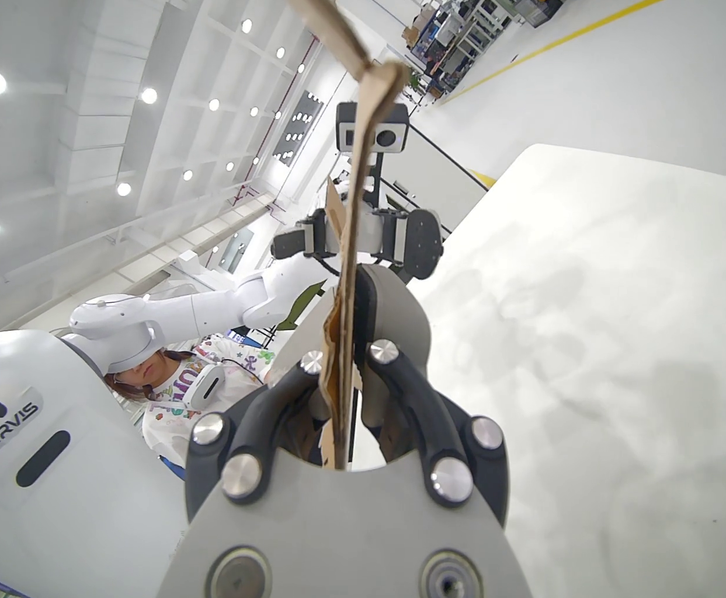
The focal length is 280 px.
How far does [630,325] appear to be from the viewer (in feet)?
0.736

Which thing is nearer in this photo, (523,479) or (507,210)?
(523,479)

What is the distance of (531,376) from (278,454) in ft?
0.983

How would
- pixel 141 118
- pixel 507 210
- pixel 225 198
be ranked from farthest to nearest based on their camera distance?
pixel 225 198 → pixel 141 118 → pixel 507 210

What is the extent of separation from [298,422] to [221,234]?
6630 mm

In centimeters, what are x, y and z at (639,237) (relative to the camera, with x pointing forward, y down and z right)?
(25.0, -5.9, 26.9)

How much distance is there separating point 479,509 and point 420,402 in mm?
25

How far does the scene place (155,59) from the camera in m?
3.326

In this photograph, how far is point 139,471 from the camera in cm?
38.1

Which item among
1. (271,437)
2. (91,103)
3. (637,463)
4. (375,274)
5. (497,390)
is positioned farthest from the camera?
(91,103)

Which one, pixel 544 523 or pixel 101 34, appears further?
pixel 101 34

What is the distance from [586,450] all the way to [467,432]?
22.3 centimetres

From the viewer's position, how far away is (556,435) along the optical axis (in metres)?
0.238

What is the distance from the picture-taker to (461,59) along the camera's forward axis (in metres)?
3.649

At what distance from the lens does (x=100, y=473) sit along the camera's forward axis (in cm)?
33.1

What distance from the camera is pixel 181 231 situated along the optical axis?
582.8cm

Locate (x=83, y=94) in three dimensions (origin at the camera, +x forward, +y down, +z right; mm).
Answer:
(2812, -2467, -3396)

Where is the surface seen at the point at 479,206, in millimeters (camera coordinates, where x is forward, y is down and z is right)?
(560, -193, 240)

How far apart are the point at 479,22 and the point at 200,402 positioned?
4867mm

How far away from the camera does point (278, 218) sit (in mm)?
5717

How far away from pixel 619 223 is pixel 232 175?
24.472 ft

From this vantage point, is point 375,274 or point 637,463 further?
point 637,463

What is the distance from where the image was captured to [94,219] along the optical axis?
160.73 inches
